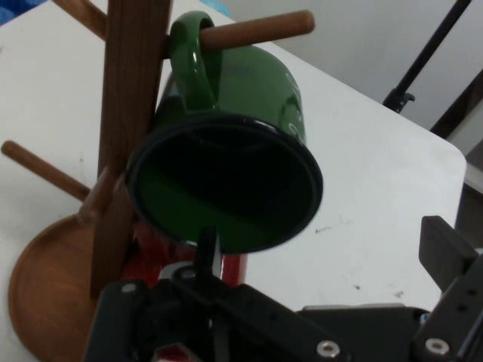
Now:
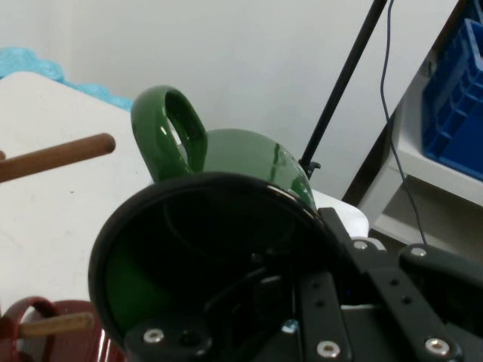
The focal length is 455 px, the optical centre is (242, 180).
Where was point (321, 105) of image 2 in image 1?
[422, 33]
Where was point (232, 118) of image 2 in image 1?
[320, 38]
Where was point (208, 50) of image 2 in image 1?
out of view
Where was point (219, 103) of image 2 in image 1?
hidden
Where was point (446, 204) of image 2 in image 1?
out of view
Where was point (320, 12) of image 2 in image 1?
out of view
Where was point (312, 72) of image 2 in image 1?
out of view
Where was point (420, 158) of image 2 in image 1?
out of view
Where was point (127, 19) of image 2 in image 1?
out of view
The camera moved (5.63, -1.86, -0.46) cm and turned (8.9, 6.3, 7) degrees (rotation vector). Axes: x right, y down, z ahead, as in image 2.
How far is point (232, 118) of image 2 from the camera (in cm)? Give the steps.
Match in image 1: (320, 38)
Lens distortion: small
Without the rotation = (320, 38) rotated by (-8.9, -6.3, -7) degrees = (255, 109)
Disparity in x = 255 - 232 = 23 px
Pixels from centre = 255 - 242 = 13 px
Depth = (focal length * move right - pixels from centre * move ahead) / disparity = (455 * 5.63 - 13 * (-0.46)) / 23 = (2561.65 - (-5.98)) / 23 = 2567.63 / 23 = 111.6 cm
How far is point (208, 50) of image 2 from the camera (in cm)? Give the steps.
Match in image 1: out of view, so can't triangulate
Estimated depth: about 103.2 cm
